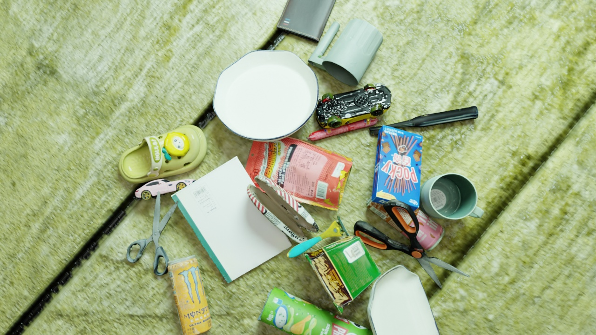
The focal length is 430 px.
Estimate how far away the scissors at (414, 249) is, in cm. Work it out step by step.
Opposite edges: (355, 223), (469, 276)
Physical size across the view ≈ 23.7 cm
Size in the image = √((469 - 355)² + (276 - 223)²) = 126 px
Distance from the camera = focal length · physical size / size in the image = 430 · 23.7 / 126 = 80.9 cm
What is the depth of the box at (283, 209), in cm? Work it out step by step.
Opposite edges: (254, 178), (317, 231)
Physical size across the view ≈ 15.7 cm
Size in the image = √((317 - 254)² + (231 - 178)²) = 82 px
Distance from the camera = focal length · physical size / size in the image = 430 · 15.7 / 82 = 82.3 cm
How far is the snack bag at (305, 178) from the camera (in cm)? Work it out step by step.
Opposite edges: (250, 152), (345, 187)
Physical size across the view ≈ 20.0 cm
Size in the image = √((345 - 250)² + (187 - 152)²) = 101 px
Distance from the camera = focal length · physical size / size in the image = 430 · 20.0 / 101 = 85.1 cm
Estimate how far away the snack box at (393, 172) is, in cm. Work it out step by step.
Opposite edges: (390, 126), (381, 204)
Physical size across the view ≈ 14.9 cm
Size in the image = √((390 - 381)² + (204 - 126)²) = 79 px
Distance from the camera = focal length · physical size / size in the image = 430 · 14.9 / 79 = 81.1 cm
